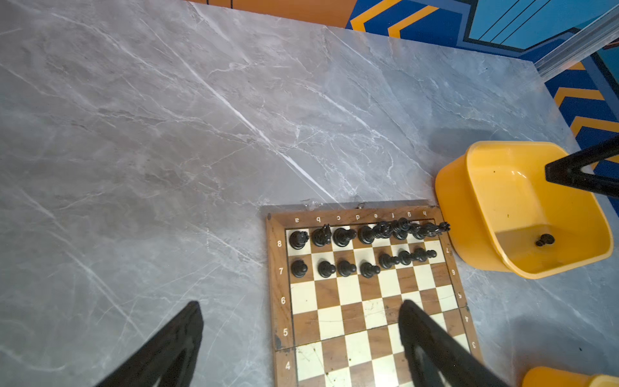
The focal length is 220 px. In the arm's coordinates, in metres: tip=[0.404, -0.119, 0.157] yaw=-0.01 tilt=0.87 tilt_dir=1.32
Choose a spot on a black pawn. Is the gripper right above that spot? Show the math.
Black pawn: at (325, 268)
Where the gripper would land: (261, 295)
Offset right in the image ≈ 0.061 m
Offset up in the image ≈ 0.025 m
Image right, in the arm's axes = (cos(yaw), sin(yaw)) = (cos(-0.01), sin(-0.01)) = (1.000, -0.010)
Image up, in the arm's axes = (-sin(yaw), cos(yaw)) = (0.010, 1.000)
Move = offset right · image right + offset up · image up = 0.061 · (1.000, -0.010) + 0.025 · (0.010, 1.000) = (0.061, 0.024) m
Target = tip + move = (0.404, -0.119) + (0.061, 0.024) = (0.465, -0.095) m
Length of the move = √(0.061² + 0.024²) = 0.066 m
Lined up (within 0.02 m)? 0.066 ≥ 0.02, so no
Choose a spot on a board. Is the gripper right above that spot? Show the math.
Board: at (334, 316)
Where the gripper would land: (261, 295)
Offset right in the image ≈ 0.072 m
Offset up in the image ≈ -0.019 m
Image right, in the arm's axes = (cos(yaw), sin(yaw)) = (cos(-0.01), sin(-0.01)) = (1.000, -0.010)
Image up, in the arm's axes = (-sin(yaw), cos(yaw)) = (0.010, 1.000)
Move = offset right · image right + offset up · image up = 0.072 · (1.000, -0.010) + (-0.019) · (0.010, 1.000) = (0.072, -0.020) m
Target = tip + move = (0.404, -0.119) + (0.072, -0.020) = (0.476, -0.139) m
Length of the move = √(0.072² + (-0.020)²) = 0.075 m
Lined up (within 0.02 m)? 0.075 ≥ 0.02, so no
